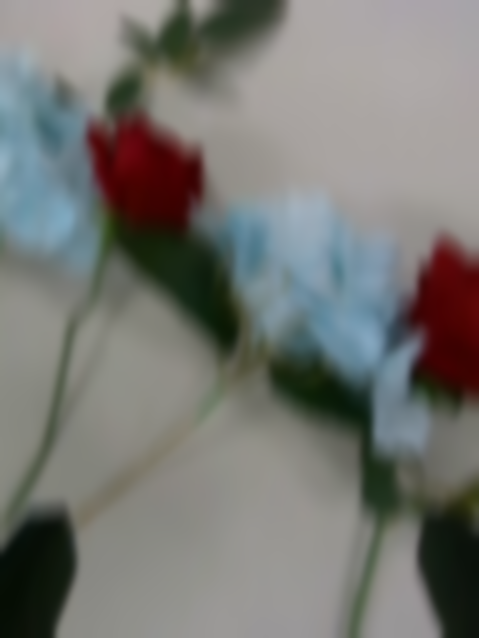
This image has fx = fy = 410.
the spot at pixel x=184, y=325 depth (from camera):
289 mm
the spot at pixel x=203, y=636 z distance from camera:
247 mm
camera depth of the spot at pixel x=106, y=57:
359 mm
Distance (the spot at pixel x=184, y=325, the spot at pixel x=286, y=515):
141 mm
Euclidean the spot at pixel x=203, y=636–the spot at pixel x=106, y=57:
457 mm
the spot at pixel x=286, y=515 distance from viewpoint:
246 mm
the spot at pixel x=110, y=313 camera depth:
309 mm
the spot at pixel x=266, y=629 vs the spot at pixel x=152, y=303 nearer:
The spot at pixel x=266, y=629
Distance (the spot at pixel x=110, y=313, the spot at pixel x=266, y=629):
233 mm
